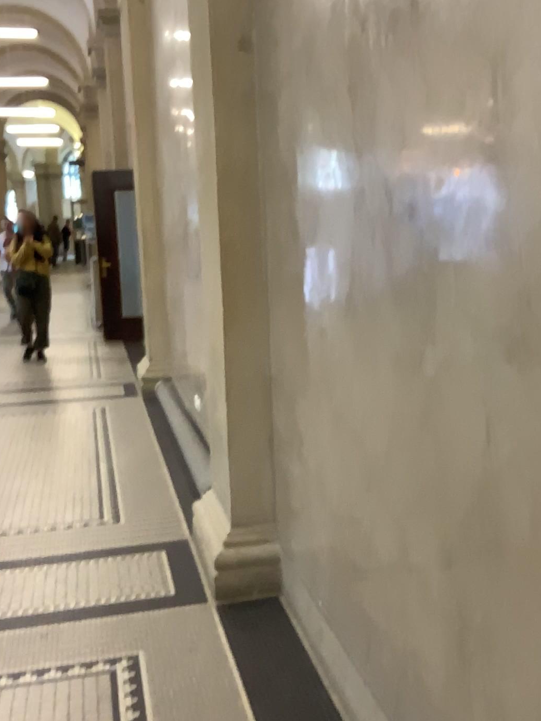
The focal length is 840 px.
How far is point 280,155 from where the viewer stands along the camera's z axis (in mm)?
2854

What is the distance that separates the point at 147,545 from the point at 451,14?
3.03 meters

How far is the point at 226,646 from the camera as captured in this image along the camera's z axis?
3014 millimetres

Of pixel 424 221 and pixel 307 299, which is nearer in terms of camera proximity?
pixel 424 221

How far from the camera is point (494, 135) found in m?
1.41

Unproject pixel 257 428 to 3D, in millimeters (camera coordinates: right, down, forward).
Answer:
(-53, 268, 3319)

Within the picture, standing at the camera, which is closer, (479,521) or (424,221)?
(479,521)

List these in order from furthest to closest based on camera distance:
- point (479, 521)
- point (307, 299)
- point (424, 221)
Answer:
1. point (307, 299)
2. point (424, 221)
3. point (479, 521)

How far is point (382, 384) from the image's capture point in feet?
6.76

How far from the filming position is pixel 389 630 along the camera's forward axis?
2.12 m

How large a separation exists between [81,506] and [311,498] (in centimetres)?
214

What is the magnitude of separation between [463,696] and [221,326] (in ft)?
6.57

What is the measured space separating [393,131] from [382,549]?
1034 mm

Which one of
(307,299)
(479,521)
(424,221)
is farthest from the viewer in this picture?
(307,299)

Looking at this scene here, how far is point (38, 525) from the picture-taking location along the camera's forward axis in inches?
169

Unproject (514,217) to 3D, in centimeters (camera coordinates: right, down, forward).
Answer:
(40, -23, 137)

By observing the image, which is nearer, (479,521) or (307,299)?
(479,521)

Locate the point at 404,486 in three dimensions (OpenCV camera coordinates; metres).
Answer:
(0.31, 0.29, 1.95)

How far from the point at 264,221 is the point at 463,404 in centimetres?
171

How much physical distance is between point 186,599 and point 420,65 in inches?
95.0

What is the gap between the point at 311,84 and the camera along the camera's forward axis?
8.04 ft

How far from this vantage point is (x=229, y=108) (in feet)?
10.7

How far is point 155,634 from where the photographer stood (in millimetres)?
3129
